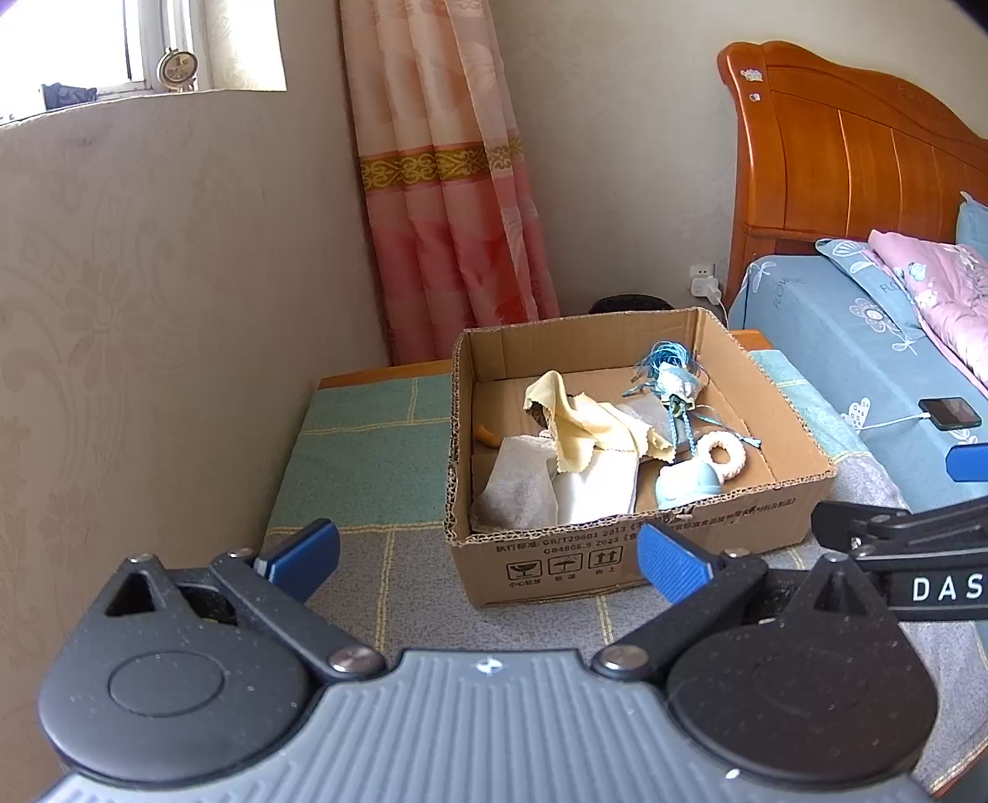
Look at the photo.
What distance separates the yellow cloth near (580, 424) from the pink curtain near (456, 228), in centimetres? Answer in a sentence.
I'd say 56.1 cm.
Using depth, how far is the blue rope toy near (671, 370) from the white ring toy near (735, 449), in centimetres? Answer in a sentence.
I'd say 9.9 cm.
